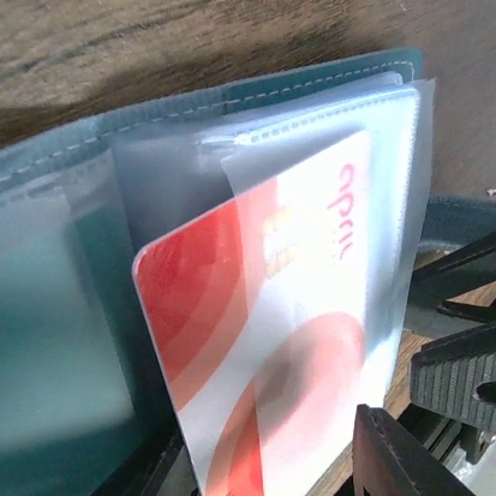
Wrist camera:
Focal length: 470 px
Q1. To line the hand up with the white-and-red card at (x=273, y=321), how far left or right, and how far up or down? (in inches) Leave out the unit. Use signs: + is right and down.
A1. -0.1, -1.1

